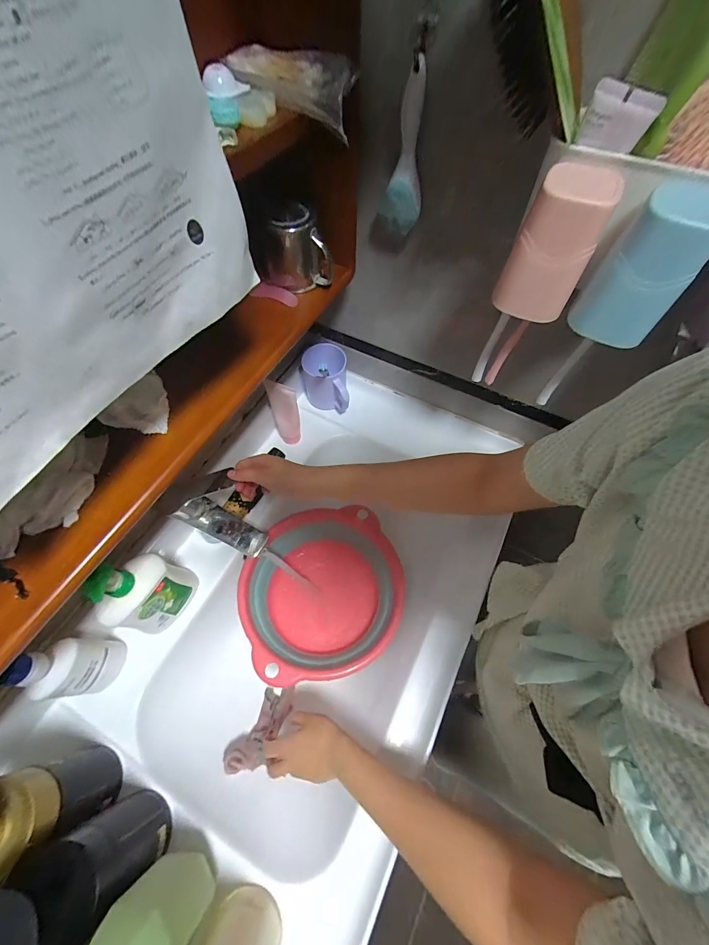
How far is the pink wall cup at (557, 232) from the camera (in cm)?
29.1
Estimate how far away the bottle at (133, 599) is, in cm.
45.2
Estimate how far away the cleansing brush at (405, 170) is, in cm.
37.0
